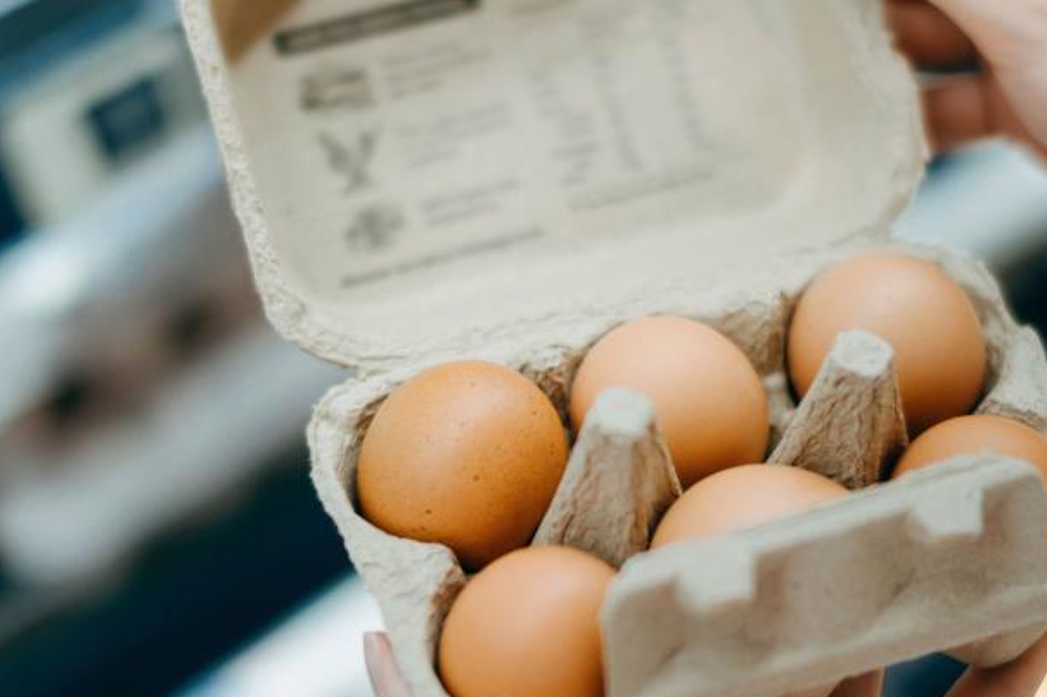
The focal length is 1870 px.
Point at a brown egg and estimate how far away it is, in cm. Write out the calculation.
Pixel: (462, 460)
Edges: (360, 495), (563, 428)
Span in pixels = sqrt((563 - 360)^2 + (495 - 428)^2) = 214 px
Actual span ≈ 4.6 cm
Distance = focal length * actual span / span in pixels = 1870 * 4.6 / 214 = 40.2 cm
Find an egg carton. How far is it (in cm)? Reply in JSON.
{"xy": [786, 568], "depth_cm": 35.5}
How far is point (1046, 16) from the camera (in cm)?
44.9
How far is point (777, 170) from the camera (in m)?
0.49
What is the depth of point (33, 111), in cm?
53.7
